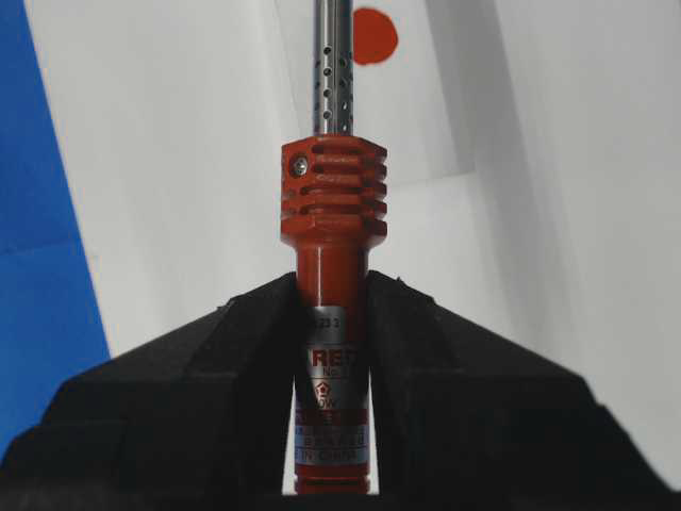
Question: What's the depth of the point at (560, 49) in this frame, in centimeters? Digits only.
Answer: 24.1

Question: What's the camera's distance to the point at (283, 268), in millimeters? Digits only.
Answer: 248

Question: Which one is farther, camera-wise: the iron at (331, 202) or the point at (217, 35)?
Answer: point at (217, 35)

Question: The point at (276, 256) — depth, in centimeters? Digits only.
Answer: 24.8

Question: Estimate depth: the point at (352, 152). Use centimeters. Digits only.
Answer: 14.9

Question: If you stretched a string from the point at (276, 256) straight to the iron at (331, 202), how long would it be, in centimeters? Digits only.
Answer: 10.6

